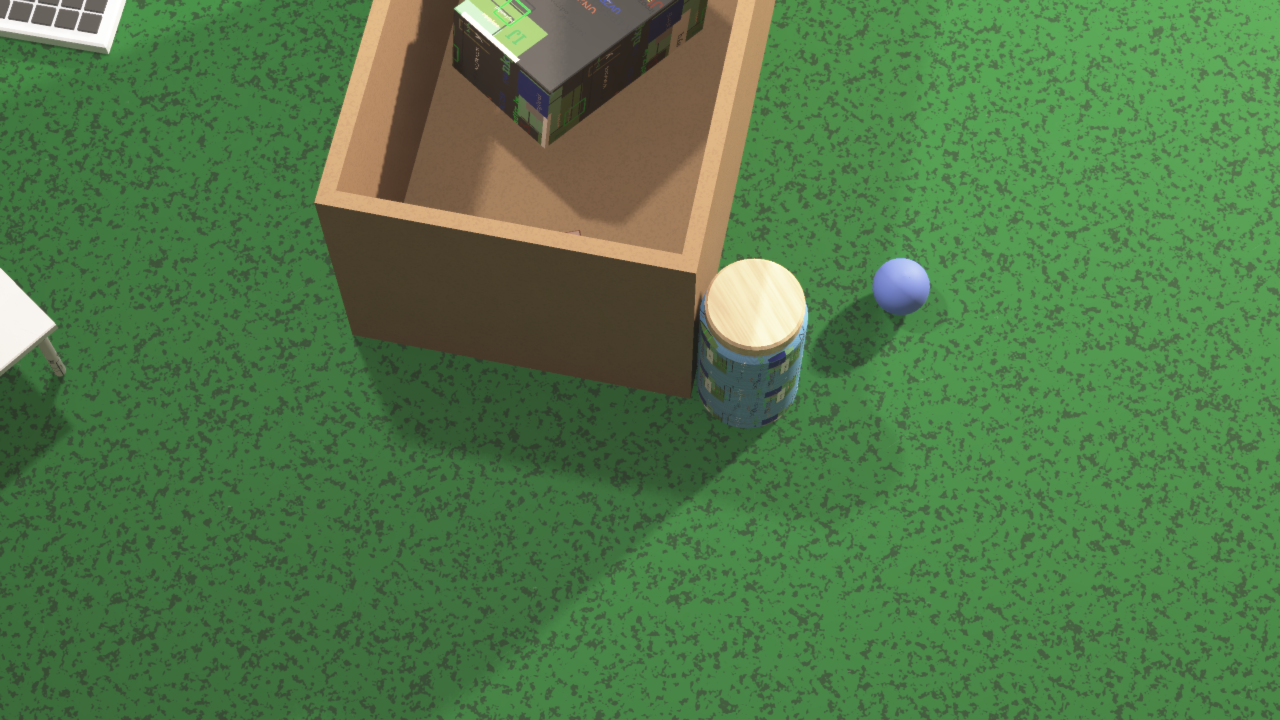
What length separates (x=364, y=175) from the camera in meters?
1.646

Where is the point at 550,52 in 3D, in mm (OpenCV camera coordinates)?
(-65, -222, 1689)

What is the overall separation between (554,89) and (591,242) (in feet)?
0.563

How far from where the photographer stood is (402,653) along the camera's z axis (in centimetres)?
166.8

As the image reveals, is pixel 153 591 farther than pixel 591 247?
Yes

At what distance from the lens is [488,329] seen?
5.581 feet

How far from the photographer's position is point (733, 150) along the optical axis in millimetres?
1697

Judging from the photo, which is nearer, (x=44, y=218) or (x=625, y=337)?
(x=625, y=337)

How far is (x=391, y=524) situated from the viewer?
1.706m

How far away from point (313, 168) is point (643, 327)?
0.338 m

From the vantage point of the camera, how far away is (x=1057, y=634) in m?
1.672

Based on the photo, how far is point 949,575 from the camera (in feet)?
5.543

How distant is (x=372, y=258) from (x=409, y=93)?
17.8cm

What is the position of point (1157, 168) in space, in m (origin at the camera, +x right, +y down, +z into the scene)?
(0.402, -0.149, 1.819)

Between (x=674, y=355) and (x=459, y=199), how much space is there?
243 mm

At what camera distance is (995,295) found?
1.776m

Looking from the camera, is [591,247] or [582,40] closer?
[591,247]
